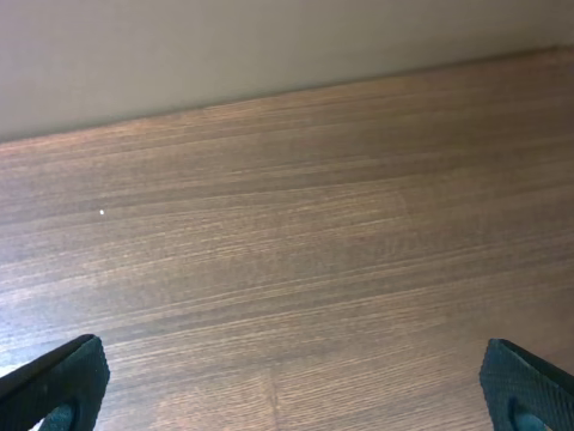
Need the farther of the surface at (233, 363) and the surface at (556, 96) from the camera.
Answer: the surface at (556, 96)
Tell me which of the surface at (359, 53) and the surface at (428, 341) sits nearer to the lens.
Answer: the surface at (428, 341)
What is the Euclidean distance between the surface at (359, 53) and the surface at (233, 363) in centimetres?
Answer: around 34.6 cm
How far away from the viewer does the surface at (414, 231) sit in centimetres?
Answer: around 38.4 cm
Camera-to-surface at (353, 323) range in centimetres?
Answer: around 34.6 cm
